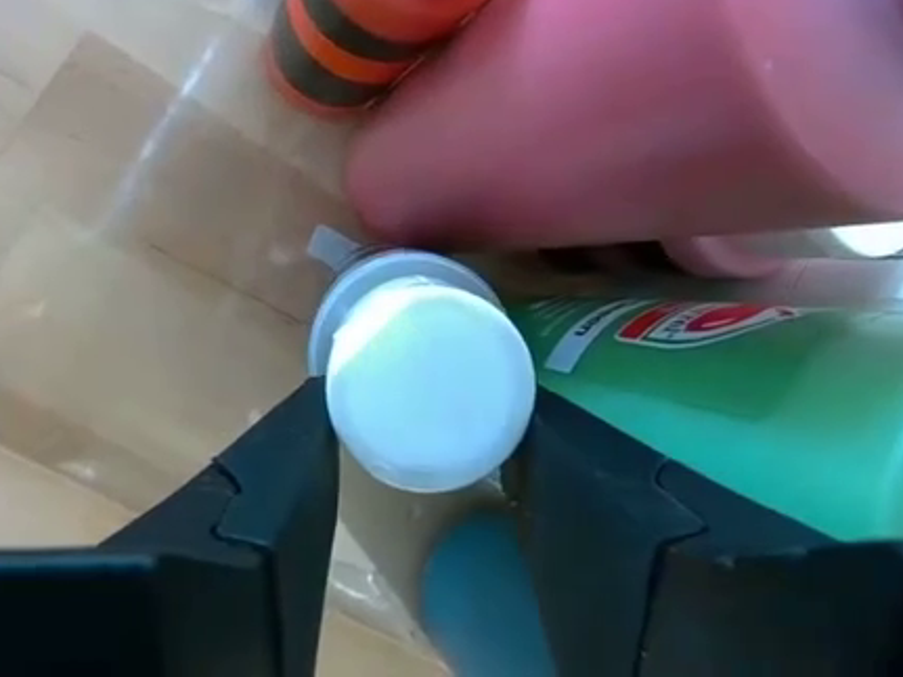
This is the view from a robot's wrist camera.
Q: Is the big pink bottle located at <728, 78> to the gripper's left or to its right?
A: Right, as far as I can tell.
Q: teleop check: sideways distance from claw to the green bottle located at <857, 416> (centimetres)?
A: Best guess: 4.3 cm to the right.
